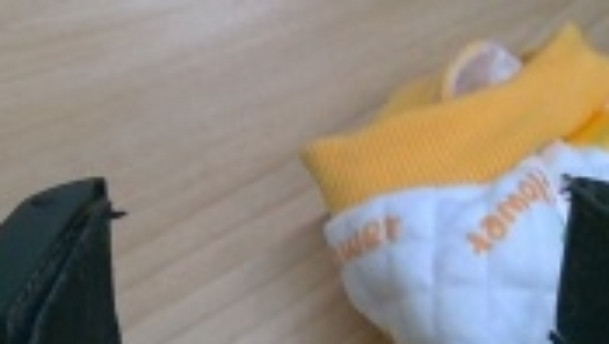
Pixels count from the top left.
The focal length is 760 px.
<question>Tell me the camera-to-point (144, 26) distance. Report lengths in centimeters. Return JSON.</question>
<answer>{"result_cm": 26.7}</answer>
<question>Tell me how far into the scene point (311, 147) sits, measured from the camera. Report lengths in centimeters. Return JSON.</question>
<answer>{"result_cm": 19.3}</answer>
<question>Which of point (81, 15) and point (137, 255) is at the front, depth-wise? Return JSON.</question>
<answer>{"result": "point (137, 255)"}</answer>
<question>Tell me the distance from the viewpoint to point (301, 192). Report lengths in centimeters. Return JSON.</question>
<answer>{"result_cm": 23.1}</answer>
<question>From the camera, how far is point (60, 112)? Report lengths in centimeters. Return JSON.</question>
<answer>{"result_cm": 23.8}</answer>
